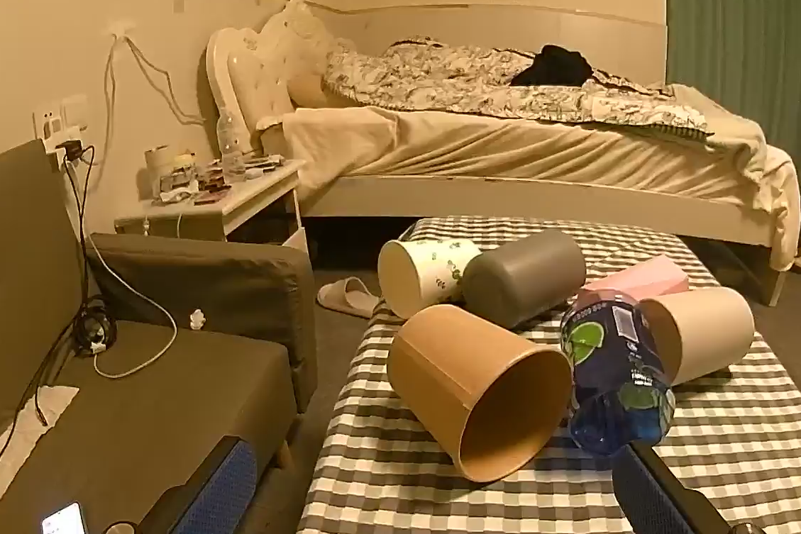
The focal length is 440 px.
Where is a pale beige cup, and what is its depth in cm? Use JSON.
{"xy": [698, 333], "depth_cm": 27.6}
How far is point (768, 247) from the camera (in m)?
1.299
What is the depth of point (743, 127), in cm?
112.2
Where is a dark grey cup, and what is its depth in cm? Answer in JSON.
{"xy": [524, 276], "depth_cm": 35.2}
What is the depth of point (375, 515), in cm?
22.6
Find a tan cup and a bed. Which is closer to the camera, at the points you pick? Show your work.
Tan cup: at (478, 393), depth ≈ 20.7 cm
Bed: at (521, 138), depth ≈ 123.9 cm
Compare the depths: 20.7 < 123.9
Closer to the camera: tan cup
